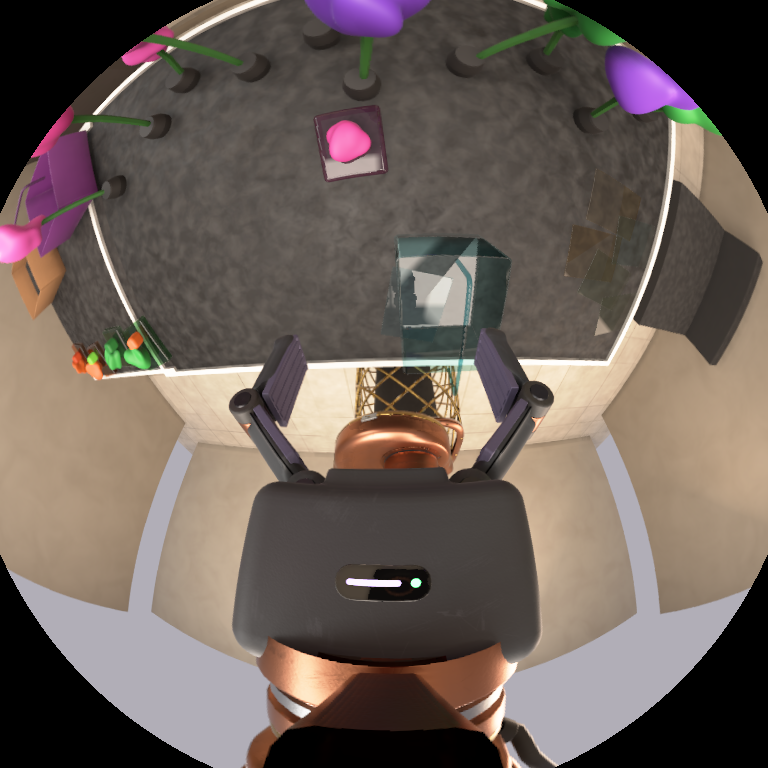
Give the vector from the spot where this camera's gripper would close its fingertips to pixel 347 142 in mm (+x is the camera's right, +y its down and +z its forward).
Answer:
(-66, -399, 159)

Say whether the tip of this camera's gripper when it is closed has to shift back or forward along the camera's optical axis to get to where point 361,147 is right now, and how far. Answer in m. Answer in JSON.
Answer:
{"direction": "forward", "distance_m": 0.177}

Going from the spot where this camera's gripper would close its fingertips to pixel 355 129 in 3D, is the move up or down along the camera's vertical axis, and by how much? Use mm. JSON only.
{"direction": "up", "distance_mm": 420}

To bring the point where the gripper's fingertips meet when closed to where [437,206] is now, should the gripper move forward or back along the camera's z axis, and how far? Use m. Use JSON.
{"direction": "forward", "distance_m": 0.305}

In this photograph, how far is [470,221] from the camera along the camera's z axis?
18.02 inches

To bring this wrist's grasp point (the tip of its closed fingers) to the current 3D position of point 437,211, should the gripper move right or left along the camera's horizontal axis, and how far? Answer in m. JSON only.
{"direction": "right", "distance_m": 0.112}

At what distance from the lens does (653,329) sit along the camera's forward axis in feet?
4.27

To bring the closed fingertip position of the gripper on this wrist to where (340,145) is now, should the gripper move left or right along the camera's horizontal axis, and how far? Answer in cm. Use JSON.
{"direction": "left", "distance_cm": 7.8}

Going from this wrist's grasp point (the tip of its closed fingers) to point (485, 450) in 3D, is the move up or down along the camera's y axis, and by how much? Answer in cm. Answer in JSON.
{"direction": "down", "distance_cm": 4.2}

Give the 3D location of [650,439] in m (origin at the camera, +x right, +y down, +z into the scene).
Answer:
(2.500, 0.521, 1.380)

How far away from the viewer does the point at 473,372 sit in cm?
175.9

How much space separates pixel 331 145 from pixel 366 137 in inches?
2.58

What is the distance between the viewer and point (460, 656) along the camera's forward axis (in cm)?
2.6

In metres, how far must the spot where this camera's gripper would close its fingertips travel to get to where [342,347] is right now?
0.61

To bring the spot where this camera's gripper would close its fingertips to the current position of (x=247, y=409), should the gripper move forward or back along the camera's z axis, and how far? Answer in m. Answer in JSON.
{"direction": "back", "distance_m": 0.044}

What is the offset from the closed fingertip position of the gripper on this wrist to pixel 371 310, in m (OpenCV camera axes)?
(-0.035, -0.170, 0.501)

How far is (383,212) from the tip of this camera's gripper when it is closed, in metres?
0.47

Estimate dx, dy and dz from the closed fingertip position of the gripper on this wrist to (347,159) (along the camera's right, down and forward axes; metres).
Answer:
(-0.069, -0.389, 0.195)

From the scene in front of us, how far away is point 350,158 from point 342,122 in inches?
3.05

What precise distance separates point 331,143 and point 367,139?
0.07m
